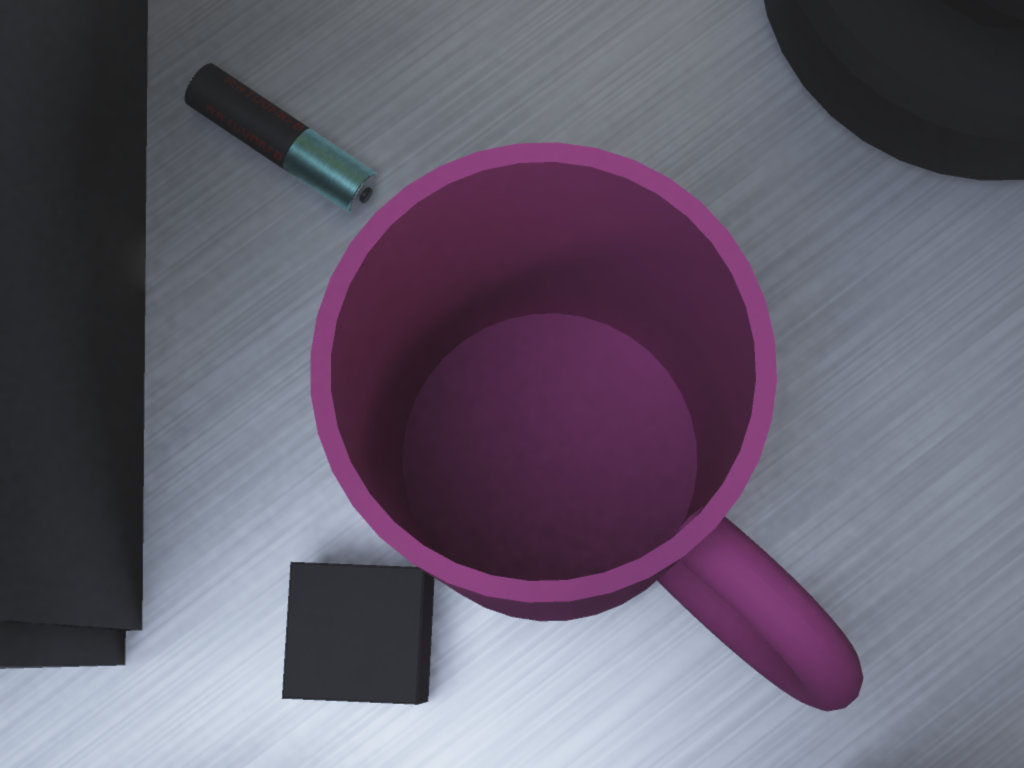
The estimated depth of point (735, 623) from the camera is 12.5 in.
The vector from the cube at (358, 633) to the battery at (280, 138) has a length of 4.2 in.
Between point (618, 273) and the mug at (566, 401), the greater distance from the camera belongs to the mug at (566, 401).
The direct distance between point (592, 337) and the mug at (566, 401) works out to 0.6 in.
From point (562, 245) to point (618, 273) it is 0.6 in.
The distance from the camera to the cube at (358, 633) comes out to 12.8 in.
